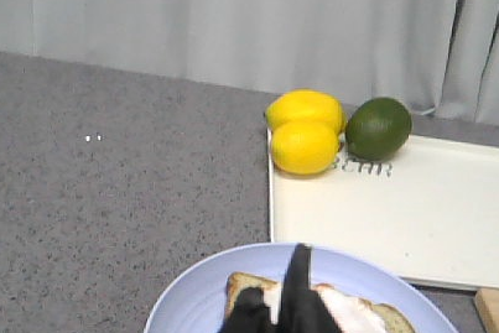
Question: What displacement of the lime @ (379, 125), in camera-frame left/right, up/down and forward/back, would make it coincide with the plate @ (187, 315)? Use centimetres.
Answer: Left: 17.1 cm, down: 15.9 cm and back: 22.7 cm

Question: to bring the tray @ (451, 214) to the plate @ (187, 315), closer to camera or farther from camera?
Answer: Closer

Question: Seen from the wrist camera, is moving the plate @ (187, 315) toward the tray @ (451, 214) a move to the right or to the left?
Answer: Right

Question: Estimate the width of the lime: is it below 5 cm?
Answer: No

